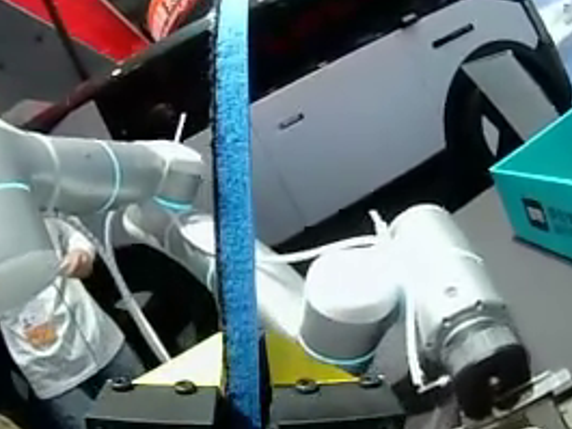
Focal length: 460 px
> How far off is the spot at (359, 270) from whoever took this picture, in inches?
About 18.8 in.
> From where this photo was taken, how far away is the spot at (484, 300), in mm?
About 404 mm.
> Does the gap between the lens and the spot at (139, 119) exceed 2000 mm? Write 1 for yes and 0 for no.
1
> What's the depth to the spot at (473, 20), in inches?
About 101.6 in.
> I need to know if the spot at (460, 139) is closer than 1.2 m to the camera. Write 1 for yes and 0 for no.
0
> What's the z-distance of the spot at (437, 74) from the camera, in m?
About 2.636 m.
